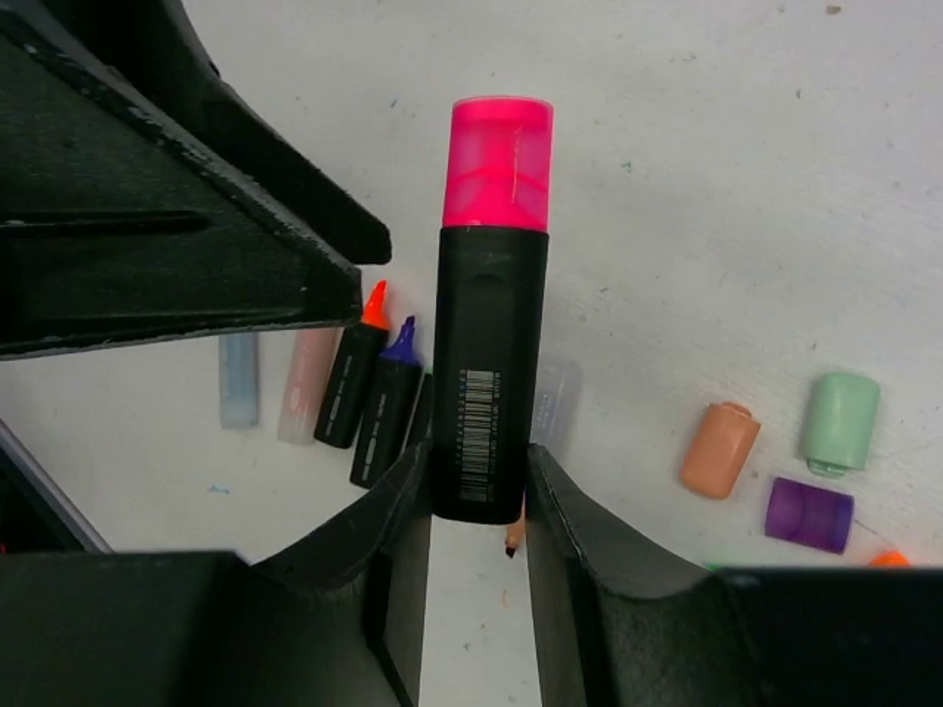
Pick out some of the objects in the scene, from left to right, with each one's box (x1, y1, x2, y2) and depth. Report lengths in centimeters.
1. light blue marker: [218, 333, 259, 429]; 36.1 cm
2. light pink marker: [277, 328, 337, 445]; 34.3 cm
3. black marker purple tip: [349, 317, 421, 489]; 31.9 cm
4. purple marker cap: [380, 315, 421, 367]; 32.4 cm
5. orange marker cap: [679, 402, 760, 499]; 25.8 cm
6. purple marker cap: [765, 477, 855, 554]; 24.7 cm
7. green marker cap: [802, 373, 880, 477]; 24.4 cm

